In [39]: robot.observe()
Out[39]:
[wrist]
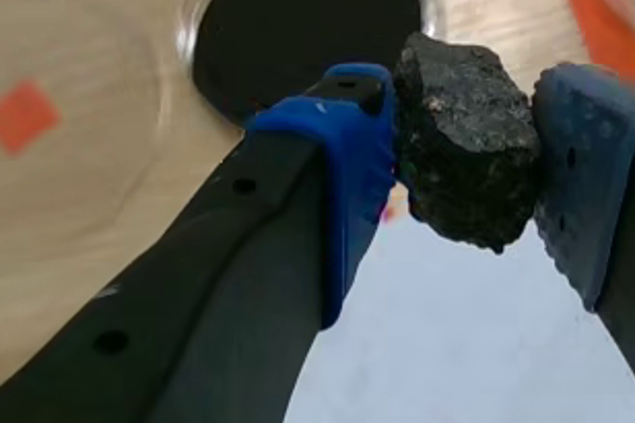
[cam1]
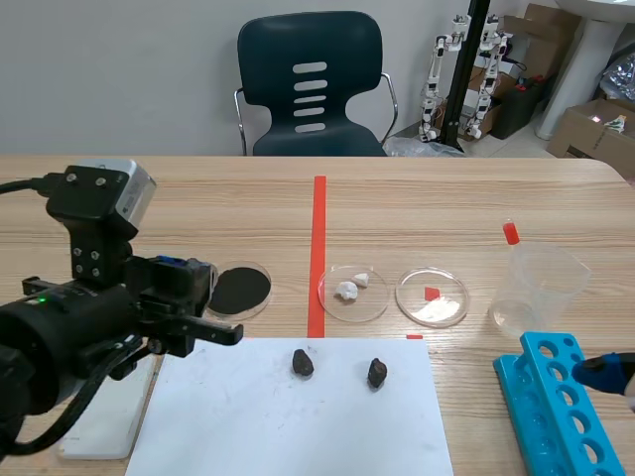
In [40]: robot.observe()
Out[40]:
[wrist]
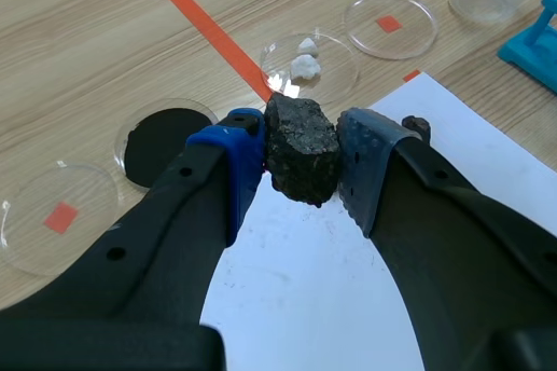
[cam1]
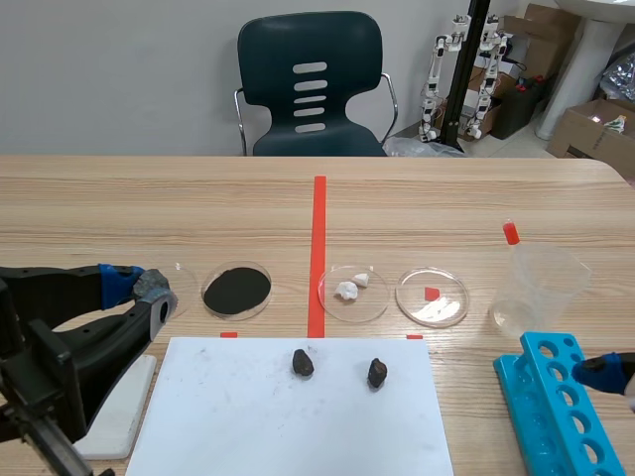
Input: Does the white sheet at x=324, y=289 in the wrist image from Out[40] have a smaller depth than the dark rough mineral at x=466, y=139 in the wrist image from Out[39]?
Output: no
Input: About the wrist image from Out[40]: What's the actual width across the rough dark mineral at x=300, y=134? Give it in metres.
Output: 0.025
